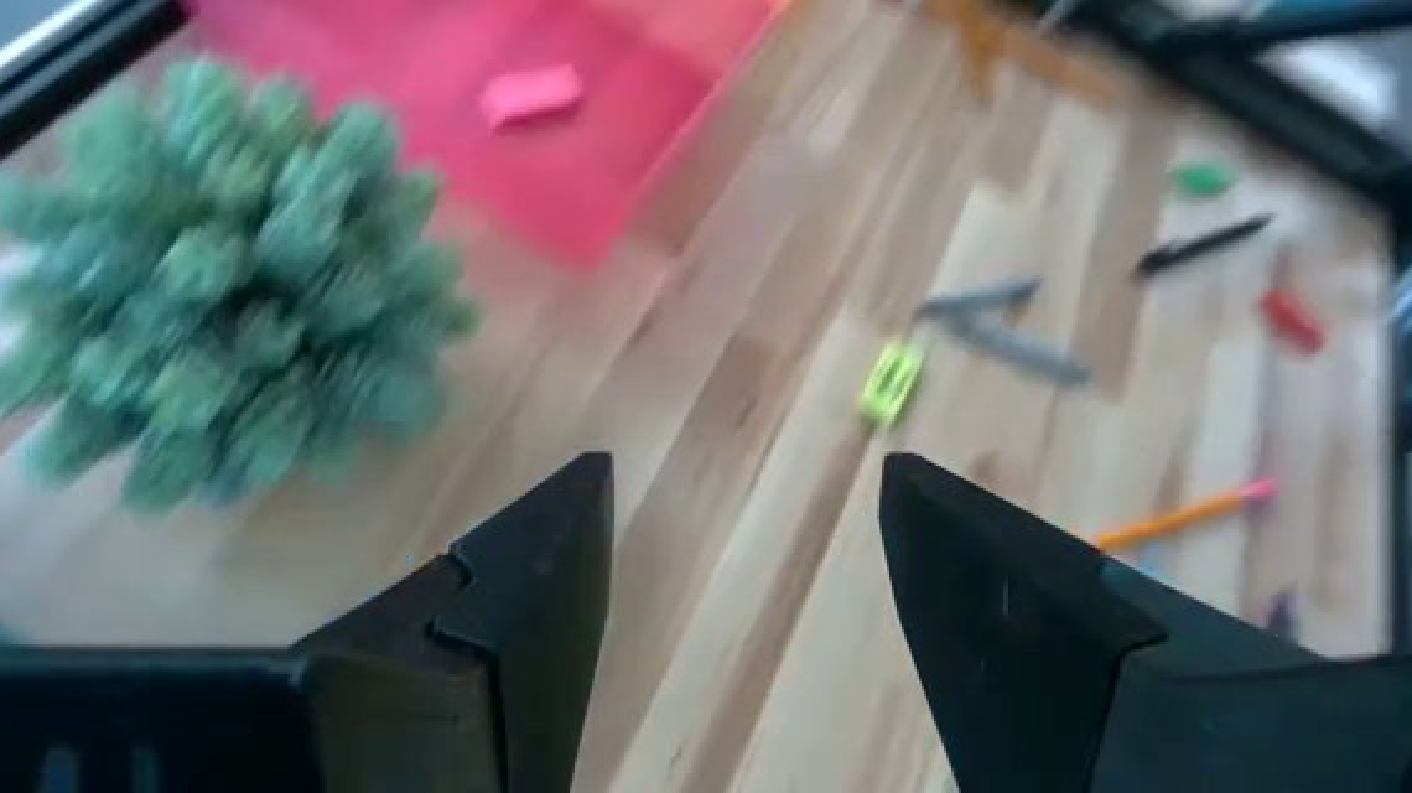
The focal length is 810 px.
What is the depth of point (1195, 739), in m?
0.052
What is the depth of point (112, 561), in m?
0.298
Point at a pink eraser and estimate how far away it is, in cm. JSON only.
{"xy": [526, 95], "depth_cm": 43.7}
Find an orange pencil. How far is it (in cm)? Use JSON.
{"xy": [1224, 504], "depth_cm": 44.7}
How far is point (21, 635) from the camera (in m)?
0.282
